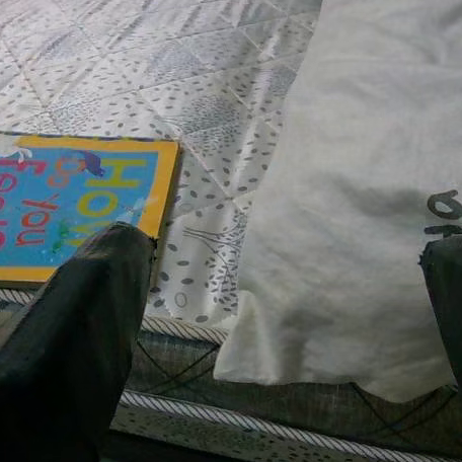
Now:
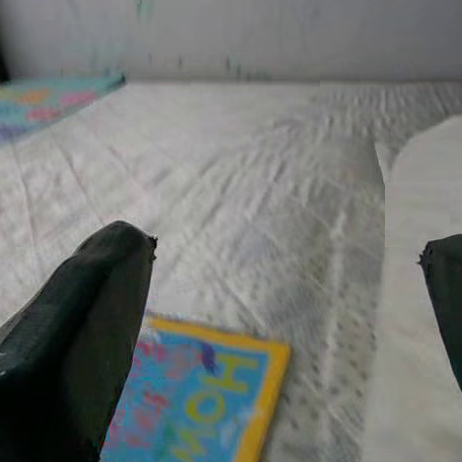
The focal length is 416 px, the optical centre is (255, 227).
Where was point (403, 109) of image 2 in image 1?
out of view
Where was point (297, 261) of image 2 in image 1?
[220, 77]
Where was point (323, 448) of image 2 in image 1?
[224, 232]
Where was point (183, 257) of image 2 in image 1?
[95, 70]
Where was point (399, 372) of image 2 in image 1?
[292, 138]
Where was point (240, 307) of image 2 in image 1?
[154, 117]
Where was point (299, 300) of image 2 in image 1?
[217, 111]
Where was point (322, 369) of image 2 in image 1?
[233, 170]
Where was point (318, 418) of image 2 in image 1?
[223, 209]
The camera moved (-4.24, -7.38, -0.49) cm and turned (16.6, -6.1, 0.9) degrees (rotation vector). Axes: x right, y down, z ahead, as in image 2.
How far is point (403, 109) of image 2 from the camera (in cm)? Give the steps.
Match in image 1: out of view, so can't triangulate
Depth by eye ≈ 104.8 cm
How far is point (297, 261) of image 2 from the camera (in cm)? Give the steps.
Match in image 1: (220, 77)
Lens distortion: small
With the camera's turn undone = (220, 77) rotated by (-16.6, 6.1, -0.9) degrees = (264, 204)
Parallax in y = 204 − 261 = -57 px
Pixels from centre = 204 − 227 = -23 px
Depth = (focal length × move down − pixels from centre × move ahead) / parallax = (416 × (-7.38) − (-23) × (-0.49)) / (-57) = (-3070.08 − 11.27) / (-57) = -3081.35 / (-57) = 54.1 cm
